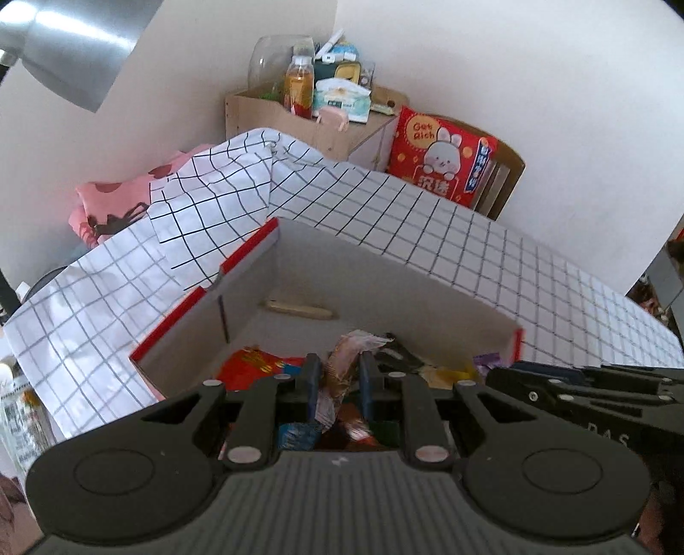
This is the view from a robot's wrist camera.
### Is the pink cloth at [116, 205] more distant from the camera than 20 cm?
yes

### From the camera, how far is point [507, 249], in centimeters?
About 54.0 cm.

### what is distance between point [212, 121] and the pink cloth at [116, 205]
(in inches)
~13.7 in

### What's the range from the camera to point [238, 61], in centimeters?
Somewhere near 62.6 cm.

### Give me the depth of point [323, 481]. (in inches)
Roughly 2.0 in from the viewpoint.

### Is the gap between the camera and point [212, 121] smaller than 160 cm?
yes

